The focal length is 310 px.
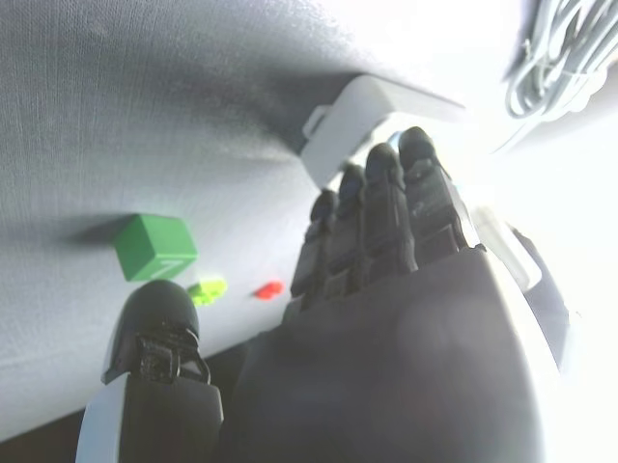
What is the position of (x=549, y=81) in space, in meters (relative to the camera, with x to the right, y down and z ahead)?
(0.175, -0.125, 0.243)

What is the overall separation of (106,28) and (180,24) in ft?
0.07

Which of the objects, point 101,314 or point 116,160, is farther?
point 101,314

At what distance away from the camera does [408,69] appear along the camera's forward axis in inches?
7.27

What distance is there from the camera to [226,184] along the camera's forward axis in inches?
7.56

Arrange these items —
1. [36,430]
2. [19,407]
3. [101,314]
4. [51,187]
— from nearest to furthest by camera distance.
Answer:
[51,187]
[101,314]
[19,407]
[36,430]

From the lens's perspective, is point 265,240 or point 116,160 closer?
point 116,160

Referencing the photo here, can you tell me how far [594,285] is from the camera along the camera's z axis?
510 millimetres

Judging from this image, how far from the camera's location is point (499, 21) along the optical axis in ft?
0.61

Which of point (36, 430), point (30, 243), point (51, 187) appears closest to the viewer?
point (51, 187)

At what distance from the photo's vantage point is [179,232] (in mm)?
187

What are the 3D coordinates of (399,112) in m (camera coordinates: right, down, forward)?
(0.037, -0.066, 0.162)

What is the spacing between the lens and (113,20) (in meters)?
0.09

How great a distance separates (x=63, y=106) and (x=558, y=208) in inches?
23.71

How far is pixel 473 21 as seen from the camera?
176 mm

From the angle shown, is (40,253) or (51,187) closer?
(51,187)

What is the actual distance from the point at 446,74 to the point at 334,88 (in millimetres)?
90

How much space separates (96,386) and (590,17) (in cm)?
65.8

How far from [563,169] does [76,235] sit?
57.9 centimetres

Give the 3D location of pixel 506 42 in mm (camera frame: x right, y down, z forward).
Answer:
(121, -134, 209)

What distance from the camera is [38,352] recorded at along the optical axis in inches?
10.30

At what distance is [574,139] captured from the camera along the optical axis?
0.43 meters

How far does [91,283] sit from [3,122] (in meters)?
0.14
